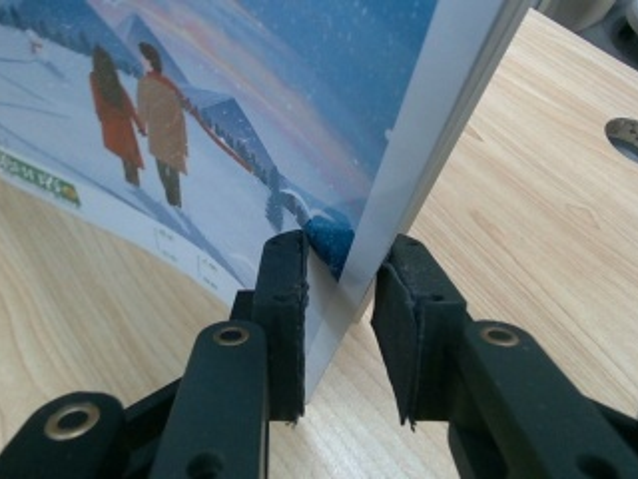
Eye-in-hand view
As the crow flies, the surface at column 443, row 48 to the cover at pixel column 212, row 110 is 0.055 meters.
The photo places the surface at column 455, row 400 at a depth of 0.074 meters.
The photo places the surface at column 367, row 340 at a depth of 0.188 meters.
The cover at pixel column 212, row 110 sits 0.097 meters from the camera.
